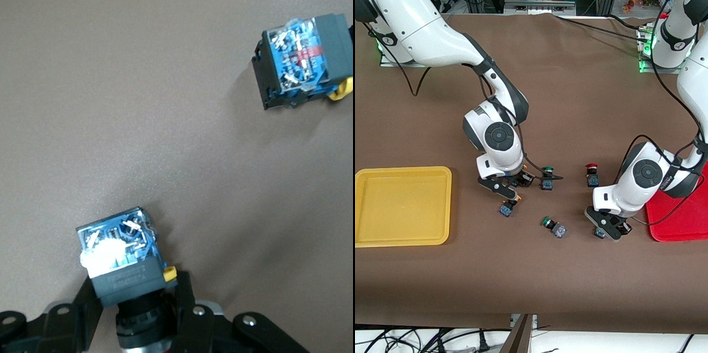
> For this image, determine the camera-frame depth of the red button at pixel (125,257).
128 millimeters
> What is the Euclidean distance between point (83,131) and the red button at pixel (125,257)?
80 millimeters
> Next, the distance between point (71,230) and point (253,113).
124 millimeters
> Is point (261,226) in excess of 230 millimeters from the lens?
No
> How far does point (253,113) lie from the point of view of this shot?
167 millimeters
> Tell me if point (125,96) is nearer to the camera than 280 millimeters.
Yes
